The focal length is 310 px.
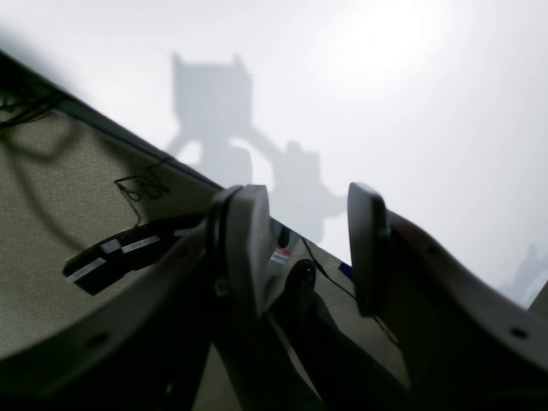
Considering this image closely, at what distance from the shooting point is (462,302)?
0.187ft

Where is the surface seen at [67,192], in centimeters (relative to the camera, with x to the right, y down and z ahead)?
(-46.4, -3.0, 75.3)

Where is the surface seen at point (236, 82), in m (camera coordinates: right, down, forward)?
(-0.021, -0.071, 0.182)

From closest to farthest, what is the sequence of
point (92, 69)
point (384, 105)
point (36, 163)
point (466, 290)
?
1. point (466, 290)
2. point (92, 69)
3. point (384, 105)
4. point (36, 163)

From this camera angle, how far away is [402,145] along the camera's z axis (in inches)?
9.30

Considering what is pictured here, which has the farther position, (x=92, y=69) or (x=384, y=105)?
(x=384, y=105)

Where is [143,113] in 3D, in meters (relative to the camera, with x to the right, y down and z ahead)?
(-0.067, -0.048, 0.170)

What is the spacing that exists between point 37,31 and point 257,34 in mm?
101

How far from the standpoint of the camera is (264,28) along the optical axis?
178 mm

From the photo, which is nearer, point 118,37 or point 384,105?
point 118,37

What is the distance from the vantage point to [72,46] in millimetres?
152

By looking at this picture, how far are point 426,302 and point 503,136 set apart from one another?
0.285 meters

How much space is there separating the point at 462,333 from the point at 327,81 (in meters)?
0.178

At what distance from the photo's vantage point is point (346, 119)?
213 millimetres

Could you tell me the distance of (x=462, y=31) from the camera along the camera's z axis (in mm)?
219

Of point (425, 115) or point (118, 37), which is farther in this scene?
point (425, 115)

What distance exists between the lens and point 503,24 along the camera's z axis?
22.8 cm

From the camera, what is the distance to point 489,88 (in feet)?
0.807

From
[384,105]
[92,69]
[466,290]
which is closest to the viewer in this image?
[466,290]

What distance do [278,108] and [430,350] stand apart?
16.2 cm

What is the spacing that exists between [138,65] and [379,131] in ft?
0.521

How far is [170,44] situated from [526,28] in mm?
278

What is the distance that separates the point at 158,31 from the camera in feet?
0.532
